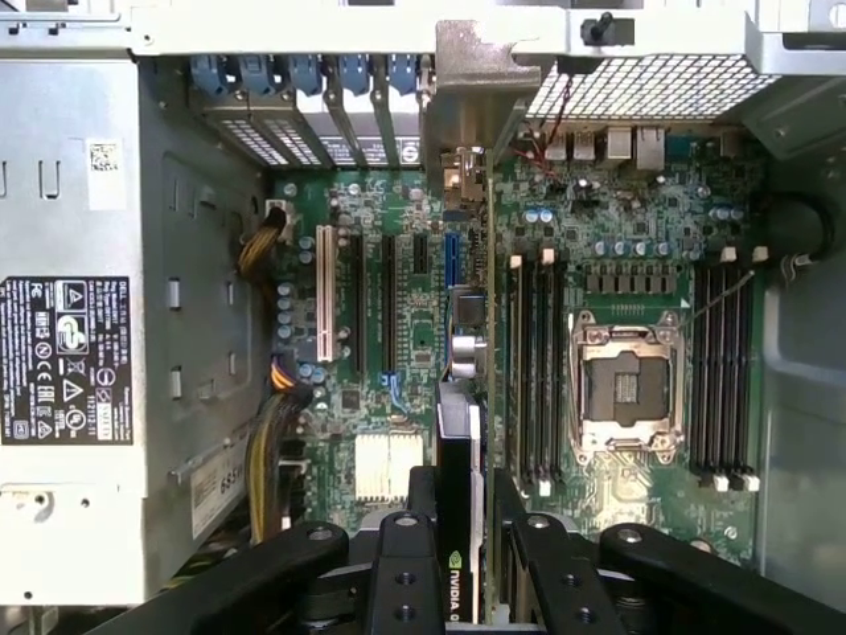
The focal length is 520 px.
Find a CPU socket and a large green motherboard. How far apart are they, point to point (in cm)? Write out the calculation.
CPU socket: at (627, 371), depth ≈ 34.1 cm
Large green motherboard: at (627, 234), depth ≈ 33.8 cm
Difference across the image ≈ 8.9 cm
Depth difference = 34.1 − 33.8 = 0.3 cm
Straight-line distance = √(difference across the image² + depth difference²) = √(8.9² + 0.3²) = 8.9 cm
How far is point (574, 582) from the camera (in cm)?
9.2
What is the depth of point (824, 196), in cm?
29.3
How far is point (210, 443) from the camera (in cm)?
26.0
